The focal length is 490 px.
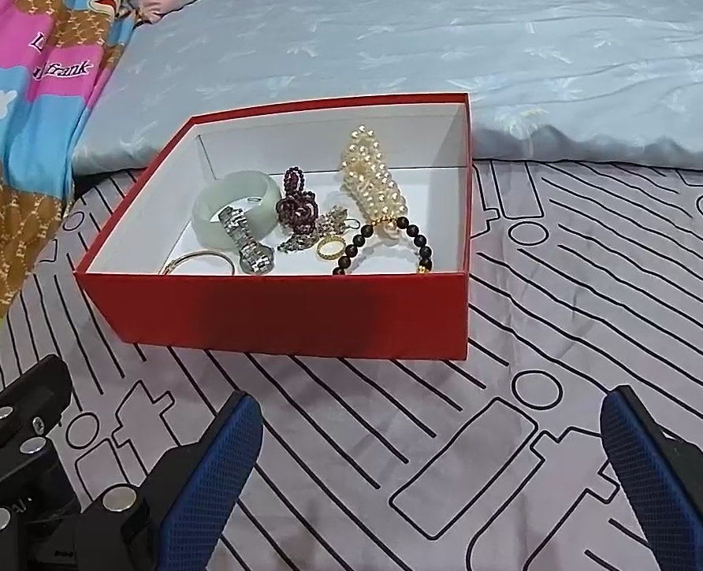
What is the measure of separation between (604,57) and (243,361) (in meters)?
0.443

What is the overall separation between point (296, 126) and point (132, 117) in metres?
0.222

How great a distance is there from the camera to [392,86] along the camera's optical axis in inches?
16.16

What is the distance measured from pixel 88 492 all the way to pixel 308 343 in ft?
0.523

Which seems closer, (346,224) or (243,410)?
(243,410)

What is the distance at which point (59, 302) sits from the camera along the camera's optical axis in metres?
0.343

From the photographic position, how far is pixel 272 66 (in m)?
0.482

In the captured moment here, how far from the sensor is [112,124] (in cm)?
46.7

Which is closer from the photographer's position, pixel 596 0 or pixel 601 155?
pixel 601 155

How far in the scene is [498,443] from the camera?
21.7 cm

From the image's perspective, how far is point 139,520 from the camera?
7.0 centimetres

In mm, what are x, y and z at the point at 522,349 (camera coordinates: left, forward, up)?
(-90, 248, -35)

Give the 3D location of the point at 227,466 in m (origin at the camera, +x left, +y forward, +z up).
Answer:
(0.027, 0.095, -0.037)

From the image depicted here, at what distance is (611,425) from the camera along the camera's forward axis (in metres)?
0.094

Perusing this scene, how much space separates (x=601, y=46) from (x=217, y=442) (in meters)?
0.532

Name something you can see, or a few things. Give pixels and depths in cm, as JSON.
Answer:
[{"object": "light blue quilt", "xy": [509, 55], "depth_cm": 43.1}]

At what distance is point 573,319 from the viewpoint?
254 millimetres

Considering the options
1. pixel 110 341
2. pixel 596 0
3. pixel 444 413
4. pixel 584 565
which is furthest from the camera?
pixel 596 0
